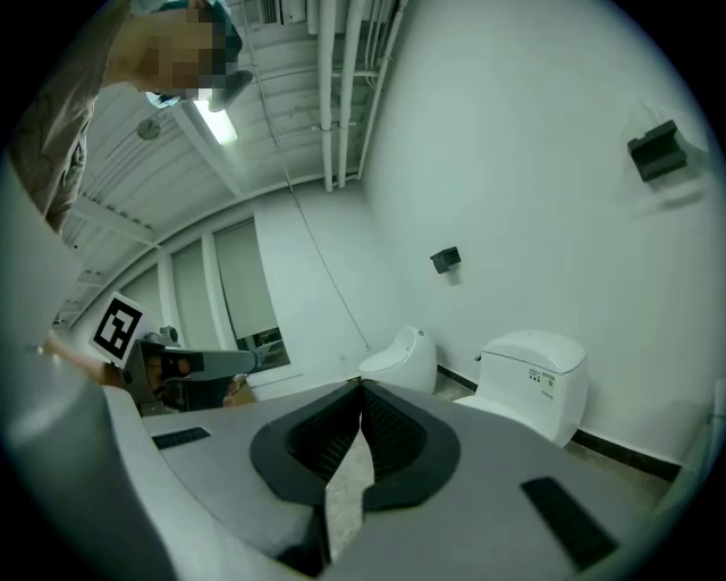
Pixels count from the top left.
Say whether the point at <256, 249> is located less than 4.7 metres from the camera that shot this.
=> Yes.
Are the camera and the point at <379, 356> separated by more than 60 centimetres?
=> Yes.
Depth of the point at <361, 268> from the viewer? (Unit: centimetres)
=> The depth is 210.1 centimetres.
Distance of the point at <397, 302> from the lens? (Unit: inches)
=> Somewhere near 82.3 inches.
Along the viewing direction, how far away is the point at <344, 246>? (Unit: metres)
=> Maybe 2.112 metres.
